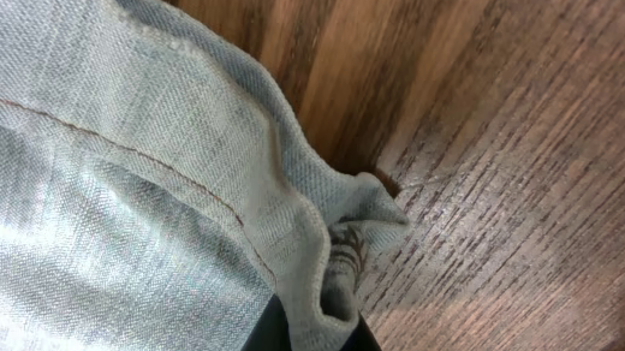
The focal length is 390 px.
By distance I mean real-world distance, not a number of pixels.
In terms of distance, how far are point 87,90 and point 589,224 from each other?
0.103 m

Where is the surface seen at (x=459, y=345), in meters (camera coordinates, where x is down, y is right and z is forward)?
(0.044, 0.039, 0.103)

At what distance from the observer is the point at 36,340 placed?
120 mm

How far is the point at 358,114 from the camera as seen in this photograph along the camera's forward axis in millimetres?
72

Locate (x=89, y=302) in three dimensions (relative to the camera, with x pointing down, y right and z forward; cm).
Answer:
(3.4, -6.1, 10.7)

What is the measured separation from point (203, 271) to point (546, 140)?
0.259ft

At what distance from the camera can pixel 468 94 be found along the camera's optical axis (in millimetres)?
67

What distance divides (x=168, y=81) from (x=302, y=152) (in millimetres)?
27

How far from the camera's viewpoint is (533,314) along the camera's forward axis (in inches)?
3.70

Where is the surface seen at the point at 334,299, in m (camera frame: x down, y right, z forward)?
(0.026, 0.005, 0.082)

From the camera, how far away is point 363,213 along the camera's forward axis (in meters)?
0.081

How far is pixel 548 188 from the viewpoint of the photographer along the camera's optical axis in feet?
0.248

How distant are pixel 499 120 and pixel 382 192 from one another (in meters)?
0.025

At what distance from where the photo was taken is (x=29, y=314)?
0.370ft

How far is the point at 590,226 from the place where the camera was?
0.260 feet

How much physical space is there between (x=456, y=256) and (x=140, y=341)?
0.090m

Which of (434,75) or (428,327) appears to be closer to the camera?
(434,75)

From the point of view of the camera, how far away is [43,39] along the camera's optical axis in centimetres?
6.7

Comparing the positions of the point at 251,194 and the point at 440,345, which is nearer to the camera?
the point at 251,194

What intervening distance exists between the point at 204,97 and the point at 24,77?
34mm
